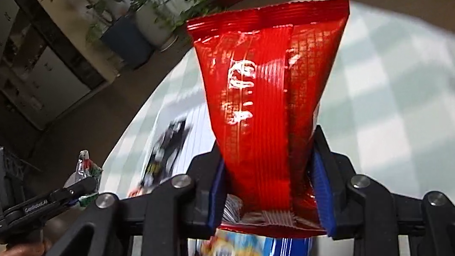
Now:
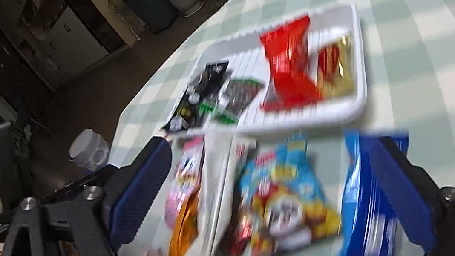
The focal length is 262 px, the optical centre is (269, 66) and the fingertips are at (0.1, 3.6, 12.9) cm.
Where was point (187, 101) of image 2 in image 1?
[154, 159]
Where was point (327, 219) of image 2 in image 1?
out of view
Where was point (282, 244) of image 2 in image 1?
out of view
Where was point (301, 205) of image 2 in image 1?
[234, 251]
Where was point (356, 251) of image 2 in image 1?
out of view
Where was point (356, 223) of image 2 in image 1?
out of view
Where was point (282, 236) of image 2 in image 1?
out of view
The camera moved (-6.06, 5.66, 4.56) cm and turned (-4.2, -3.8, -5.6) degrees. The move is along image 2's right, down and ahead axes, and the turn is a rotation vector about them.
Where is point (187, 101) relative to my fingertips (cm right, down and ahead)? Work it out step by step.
Match in image 1: (154, 159)
Lens distortion: too large to triangulate
Depth by eye ≈ 34.7 cm
Right of the camera ≈ -11.4 cm
Down from the camera ≈ 4.9 cm
From the fingertips = (right, down, depth) - fingertips = (-11.4, 4.9, 34.7) - (0.1, 3.6, 12.9) = (-11.5, 1.3, 21.8) cm
Between the fingers? no
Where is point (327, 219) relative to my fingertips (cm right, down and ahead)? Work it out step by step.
Match in image 1: out of view, so can't triangulate
Depth by eye ≈ 16.8 cm
Right of the camera ≈ 4.3 cm
Down from the camera ≈ 11.4 cm
From the fingertips = (right, down, depth) - fingertips = (4.3, 11.4, 16.8) - (0.1, 3.6, 12.9) = (4.2, 7.8, 3.9) cm
Between the fingers? no
